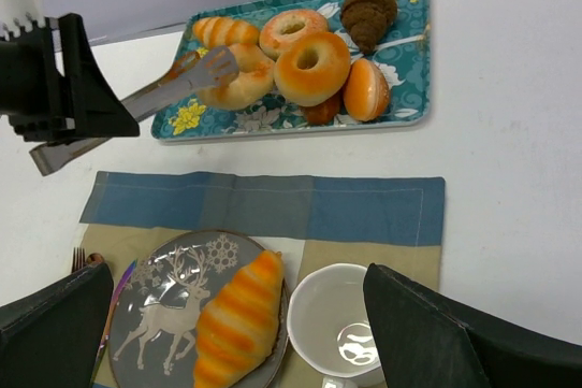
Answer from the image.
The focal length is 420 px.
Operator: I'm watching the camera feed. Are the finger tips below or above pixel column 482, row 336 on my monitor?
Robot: Above
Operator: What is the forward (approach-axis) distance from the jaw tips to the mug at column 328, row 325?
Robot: 7.7 cm
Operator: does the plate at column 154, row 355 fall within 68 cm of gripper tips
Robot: Yes
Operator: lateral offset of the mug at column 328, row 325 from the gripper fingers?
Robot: Right by 7.6 cm
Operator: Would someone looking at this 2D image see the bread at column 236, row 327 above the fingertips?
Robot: No
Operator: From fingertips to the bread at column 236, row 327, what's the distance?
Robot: 24.6 cm
